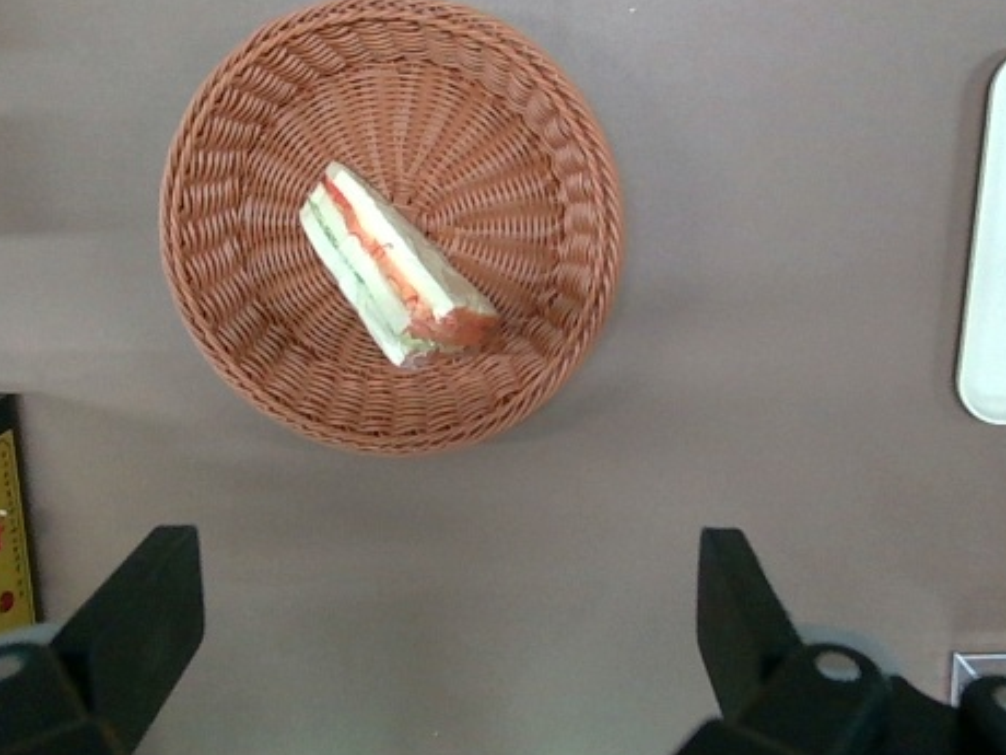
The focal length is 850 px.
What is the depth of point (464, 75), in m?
0.563
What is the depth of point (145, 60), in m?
0.569
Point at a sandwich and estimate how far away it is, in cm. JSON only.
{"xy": [390, 265], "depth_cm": 50.0}
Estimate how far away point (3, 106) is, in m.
0.575
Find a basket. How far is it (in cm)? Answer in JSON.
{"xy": [239, 103], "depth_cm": 54.1}
